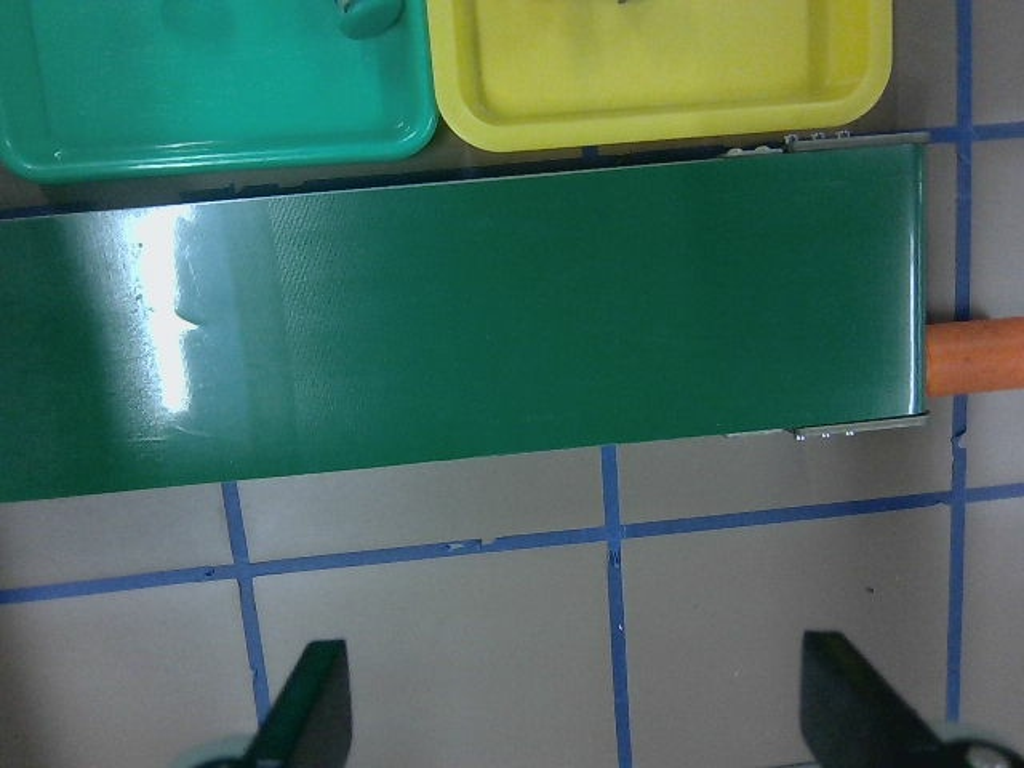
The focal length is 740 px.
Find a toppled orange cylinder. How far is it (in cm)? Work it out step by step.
Position in the image: (976, 356)
Edge pixels: (972, 322), (977, 391)
Apparent size = √((977 − 972)² + (391 − 322)²) = 69 px
Physical size ≈ 4.3 cm
Depth = focal length × physical size / apparent size = 740 × 4.3 / 69 = 46.1 cm
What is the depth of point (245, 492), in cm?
47.6
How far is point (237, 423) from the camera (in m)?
0.406
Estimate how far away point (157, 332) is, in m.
0.395
